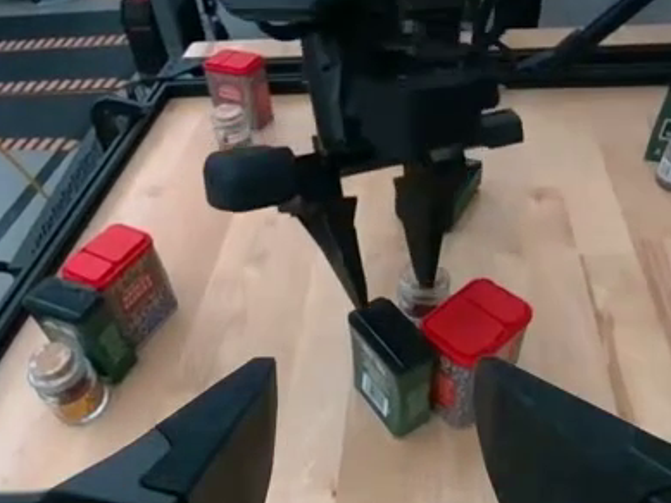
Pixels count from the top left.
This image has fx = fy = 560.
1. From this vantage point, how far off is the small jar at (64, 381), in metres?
0.39
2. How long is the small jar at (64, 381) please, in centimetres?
7
